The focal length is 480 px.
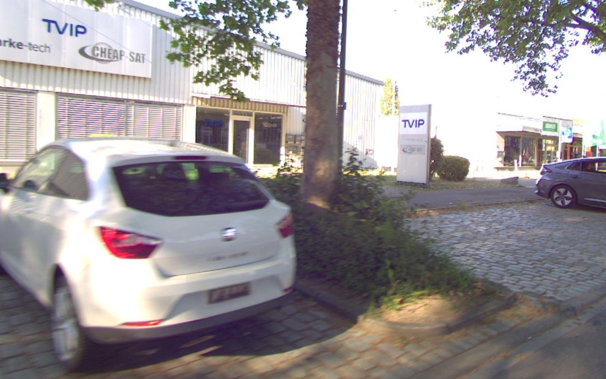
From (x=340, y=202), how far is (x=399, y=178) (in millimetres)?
11083

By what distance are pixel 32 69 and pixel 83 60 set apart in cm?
159

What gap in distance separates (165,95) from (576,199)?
14305mm

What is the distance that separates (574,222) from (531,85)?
36.7 ft

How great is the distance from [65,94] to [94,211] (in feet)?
49.8

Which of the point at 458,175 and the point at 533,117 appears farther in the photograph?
the point at 533,117

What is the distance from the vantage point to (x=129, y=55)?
17.1m

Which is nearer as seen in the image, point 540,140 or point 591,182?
point 591,182

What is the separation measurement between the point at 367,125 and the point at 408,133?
33.5 feet

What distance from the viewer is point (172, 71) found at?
1841cm

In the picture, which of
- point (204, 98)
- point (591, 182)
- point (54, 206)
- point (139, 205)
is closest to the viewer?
point (139, 205)

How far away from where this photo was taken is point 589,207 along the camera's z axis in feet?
43.4

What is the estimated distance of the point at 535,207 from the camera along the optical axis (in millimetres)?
12537

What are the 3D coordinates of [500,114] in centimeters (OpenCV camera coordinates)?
(1482, -544, 3573)

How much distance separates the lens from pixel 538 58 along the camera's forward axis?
19160 millimetres

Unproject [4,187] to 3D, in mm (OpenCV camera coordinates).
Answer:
(-2731, -24, 4355)

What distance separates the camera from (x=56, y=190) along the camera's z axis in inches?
139

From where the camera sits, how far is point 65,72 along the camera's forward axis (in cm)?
1593

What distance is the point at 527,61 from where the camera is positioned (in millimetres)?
20358

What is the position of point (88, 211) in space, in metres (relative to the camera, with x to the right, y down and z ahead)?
(-1.32, 0.13, 2.95)

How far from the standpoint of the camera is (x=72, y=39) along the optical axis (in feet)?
52.1

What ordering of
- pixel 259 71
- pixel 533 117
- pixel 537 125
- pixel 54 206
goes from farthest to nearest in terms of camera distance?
pixel 533 117, pixel 537 125, pixel 259 71, pixel 54 206

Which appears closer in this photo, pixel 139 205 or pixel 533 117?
pixel 139 205
